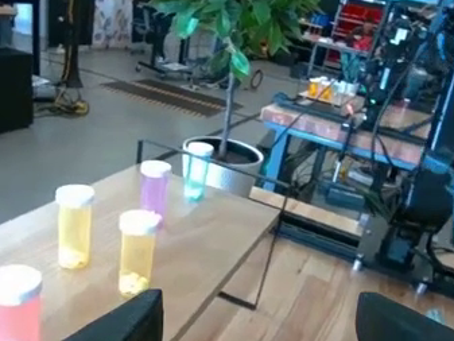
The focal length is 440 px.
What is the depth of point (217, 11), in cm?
53.1
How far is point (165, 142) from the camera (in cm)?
374.7
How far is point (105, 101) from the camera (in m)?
4.43
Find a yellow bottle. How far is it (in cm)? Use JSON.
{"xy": [74, 194], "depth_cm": 32.3}
